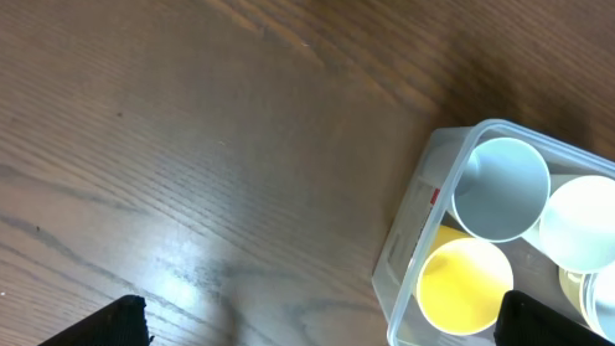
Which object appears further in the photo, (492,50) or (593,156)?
(492,50)

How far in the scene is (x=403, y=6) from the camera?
348 mm

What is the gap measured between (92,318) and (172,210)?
0.288 m

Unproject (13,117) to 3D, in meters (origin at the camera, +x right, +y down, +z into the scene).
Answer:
(-0.242, -0.046, 0.332)

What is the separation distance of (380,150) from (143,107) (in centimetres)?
20.9

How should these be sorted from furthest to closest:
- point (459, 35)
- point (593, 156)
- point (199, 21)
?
point (459, 35) → point (199, 21) → point (593, 156)

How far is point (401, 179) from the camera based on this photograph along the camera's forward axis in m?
0.374

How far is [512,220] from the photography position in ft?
1.021

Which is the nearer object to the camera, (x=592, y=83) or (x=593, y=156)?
(x=593, y=156)

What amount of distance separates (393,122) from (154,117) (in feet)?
0.686

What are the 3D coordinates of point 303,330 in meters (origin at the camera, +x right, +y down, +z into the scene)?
(-0.004, 0.152, 0.389)

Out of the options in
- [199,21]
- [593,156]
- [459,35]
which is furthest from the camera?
[459,35]

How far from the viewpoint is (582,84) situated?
37.5cm

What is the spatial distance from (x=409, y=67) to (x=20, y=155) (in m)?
0.341

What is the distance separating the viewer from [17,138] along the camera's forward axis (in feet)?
1.100

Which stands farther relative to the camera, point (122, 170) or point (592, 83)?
point (592, 83)

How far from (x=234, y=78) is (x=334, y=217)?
0.152 metres

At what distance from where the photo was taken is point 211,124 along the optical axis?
13.74 inches

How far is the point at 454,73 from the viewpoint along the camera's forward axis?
14.24 inches

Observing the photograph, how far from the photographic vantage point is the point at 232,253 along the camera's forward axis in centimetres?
36.9

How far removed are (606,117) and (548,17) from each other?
115 mm

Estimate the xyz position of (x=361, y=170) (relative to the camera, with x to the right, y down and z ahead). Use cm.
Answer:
(4.9, -0.2, 36.9)

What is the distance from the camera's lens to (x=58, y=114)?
33.6 cm
